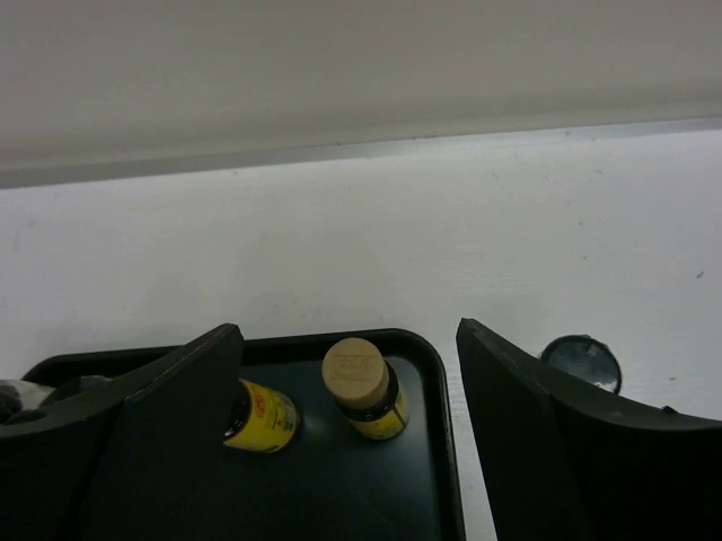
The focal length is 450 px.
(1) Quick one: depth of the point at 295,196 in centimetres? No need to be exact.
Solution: 42cm
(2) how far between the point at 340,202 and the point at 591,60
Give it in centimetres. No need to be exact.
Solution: 24cm
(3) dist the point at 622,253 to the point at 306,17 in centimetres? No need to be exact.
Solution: 31cm
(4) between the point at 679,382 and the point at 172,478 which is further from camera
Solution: the point at 679,382
